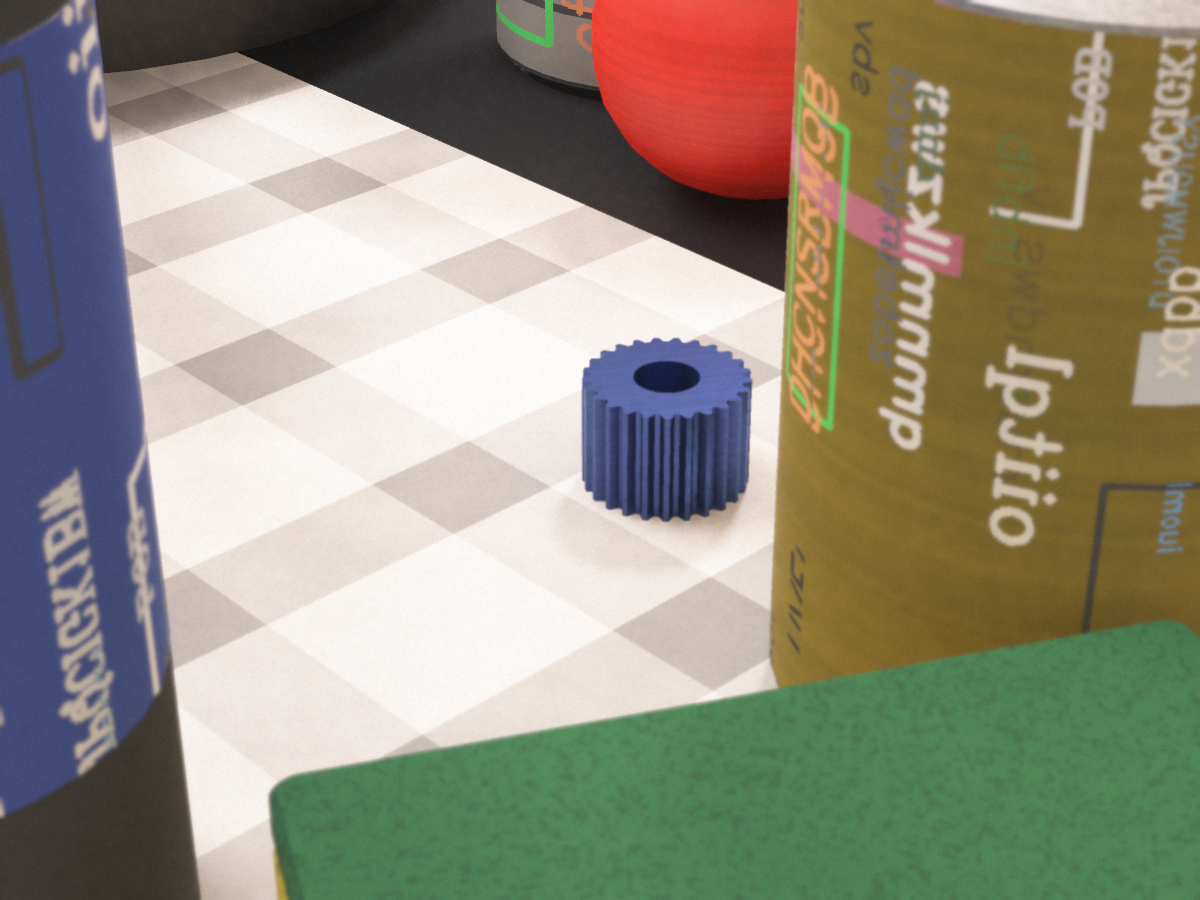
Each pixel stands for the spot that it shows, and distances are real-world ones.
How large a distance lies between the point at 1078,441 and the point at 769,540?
97 millimetres

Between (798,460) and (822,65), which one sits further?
(798,460)

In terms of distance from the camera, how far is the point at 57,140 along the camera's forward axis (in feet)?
0.65

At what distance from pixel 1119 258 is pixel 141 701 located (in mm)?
110

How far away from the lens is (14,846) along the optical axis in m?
0.22

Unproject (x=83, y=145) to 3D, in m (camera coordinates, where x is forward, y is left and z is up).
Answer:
(0.202, 0.047, 0.027)

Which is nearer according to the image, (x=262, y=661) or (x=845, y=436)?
(x=845, y=436)

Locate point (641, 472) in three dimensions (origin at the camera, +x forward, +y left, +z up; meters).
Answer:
(0.335, -0.006, -0.003)

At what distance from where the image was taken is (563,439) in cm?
36.0

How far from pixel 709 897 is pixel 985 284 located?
0.07m

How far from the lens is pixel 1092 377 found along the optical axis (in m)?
0.24

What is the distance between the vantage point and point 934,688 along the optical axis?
234mm

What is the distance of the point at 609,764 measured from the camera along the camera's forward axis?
223 mm

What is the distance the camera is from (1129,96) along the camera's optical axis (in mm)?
221

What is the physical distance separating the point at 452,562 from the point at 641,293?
9.3 centimetres

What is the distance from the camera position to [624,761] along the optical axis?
8.79 inches

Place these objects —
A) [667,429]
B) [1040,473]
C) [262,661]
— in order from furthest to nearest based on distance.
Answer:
[667,429], [262,661], [1040,473]

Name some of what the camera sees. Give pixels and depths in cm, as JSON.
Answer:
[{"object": "gear", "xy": [666, 428], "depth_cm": 33.0}]
